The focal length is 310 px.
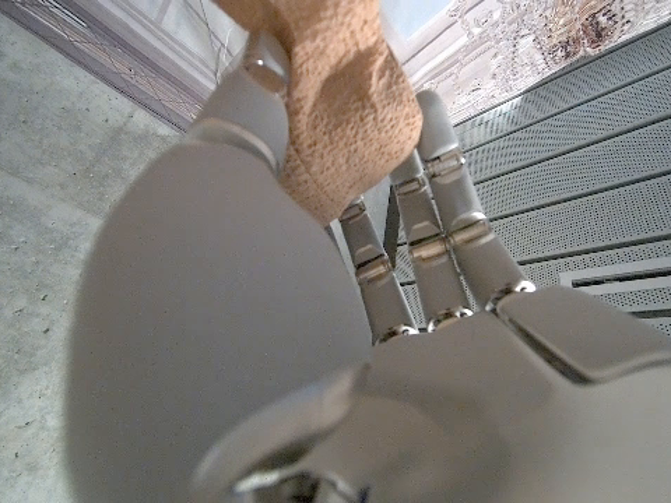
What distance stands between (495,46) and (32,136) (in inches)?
32.89

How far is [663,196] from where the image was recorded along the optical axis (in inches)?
32.74

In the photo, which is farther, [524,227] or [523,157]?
[523,157]

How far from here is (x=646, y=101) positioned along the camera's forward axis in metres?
0.972

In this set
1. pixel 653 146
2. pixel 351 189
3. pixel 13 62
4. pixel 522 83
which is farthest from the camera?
pixel 653 146

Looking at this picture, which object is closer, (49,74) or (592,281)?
(49,74)

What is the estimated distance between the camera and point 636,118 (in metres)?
0.969

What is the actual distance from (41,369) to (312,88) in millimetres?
757

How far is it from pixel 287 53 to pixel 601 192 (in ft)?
4.024

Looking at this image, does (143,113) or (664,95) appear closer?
(143,113)

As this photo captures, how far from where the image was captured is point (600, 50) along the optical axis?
39.1 cm

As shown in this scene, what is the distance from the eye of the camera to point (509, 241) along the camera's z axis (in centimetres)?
109.0

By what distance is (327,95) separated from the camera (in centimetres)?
10.7

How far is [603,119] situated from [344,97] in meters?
1.387

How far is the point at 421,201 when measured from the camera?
0.130 m

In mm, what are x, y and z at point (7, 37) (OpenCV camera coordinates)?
(-627, -379, 660)

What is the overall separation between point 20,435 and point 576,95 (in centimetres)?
179.7

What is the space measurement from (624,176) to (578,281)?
34.9 cm

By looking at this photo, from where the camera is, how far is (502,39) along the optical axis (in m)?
0.390

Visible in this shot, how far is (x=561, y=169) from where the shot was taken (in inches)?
42.09

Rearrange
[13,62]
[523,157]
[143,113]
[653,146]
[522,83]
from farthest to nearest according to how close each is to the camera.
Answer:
[523,157] > [653,146] > [143,113] > [13,62] > [522,83]

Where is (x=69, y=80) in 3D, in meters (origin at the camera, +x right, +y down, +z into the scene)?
(-0.565, -0.335, 0.719)

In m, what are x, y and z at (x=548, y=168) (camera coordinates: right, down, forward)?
(0.793, -0.284, 1.105)
